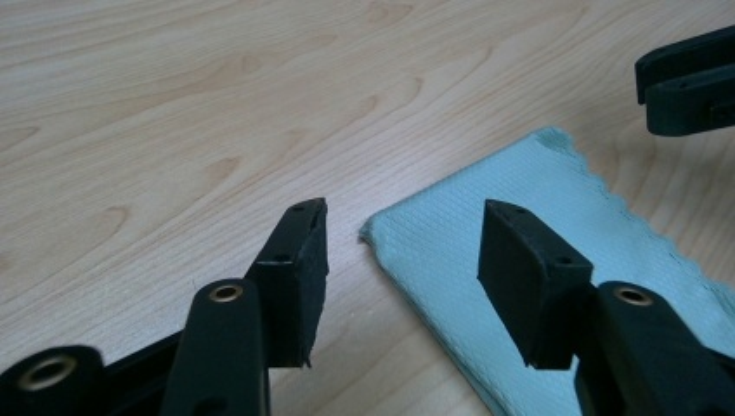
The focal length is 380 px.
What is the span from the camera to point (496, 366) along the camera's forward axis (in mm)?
142

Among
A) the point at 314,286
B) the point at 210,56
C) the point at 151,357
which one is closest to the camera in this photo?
the point at 151,357

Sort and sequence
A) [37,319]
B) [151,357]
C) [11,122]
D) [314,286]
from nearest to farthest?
[151,357]
[314,286]
[37,319]
[11,122]

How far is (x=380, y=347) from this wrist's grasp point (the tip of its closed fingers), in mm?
53

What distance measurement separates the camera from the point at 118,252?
14.8 centimetres

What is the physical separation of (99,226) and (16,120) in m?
0.076

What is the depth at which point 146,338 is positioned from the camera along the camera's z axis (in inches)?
5.25

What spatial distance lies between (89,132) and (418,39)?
0.638 feet

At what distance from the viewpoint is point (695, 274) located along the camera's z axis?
0.171 m

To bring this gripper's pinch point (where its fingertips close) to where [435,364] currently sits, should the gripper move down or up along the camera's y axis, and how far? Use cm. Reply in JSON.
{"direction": "down", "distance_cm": 5.1}

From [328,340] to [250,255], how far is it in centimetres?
4.7

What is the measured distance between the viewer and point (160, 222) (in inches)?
6.18

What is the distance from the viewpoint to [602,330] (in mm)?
64

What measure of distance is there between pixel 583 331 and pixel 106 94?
226 mm

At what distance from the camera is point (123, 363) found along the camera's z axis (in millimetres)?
63

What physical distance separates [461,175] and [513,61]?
117 millimetres

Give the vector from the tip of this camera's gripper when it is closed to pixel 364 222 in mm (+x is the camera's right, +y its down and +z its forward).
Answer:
(-11, -1, 56)

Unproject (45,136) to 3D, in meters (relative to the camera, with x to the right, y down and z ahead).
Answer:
(-0.149, -0.034, 0.172)

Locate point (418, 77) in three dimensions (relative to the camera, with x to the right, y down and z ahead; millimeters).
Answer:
(30, -79, 226)

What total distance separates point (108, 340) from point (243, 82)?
14.0 cm

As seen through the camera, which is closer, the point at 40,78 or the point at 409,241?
the point at 409,241

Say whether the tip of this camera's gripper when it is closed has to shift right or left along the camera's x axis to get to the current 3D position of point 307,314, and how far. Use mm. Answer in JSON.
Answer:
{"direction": "left", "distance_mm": 22}

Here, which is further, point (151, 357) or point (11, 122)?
point (11, 122)

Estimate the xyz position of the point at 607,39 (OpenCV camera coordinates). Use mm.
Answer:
(176, -125, 275)

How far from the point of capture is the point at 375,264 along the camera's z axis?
0.159 metres

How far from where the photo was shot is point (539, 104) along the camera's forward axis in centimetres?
22.6

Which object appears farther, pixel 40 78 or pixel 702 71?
pixel 40 78
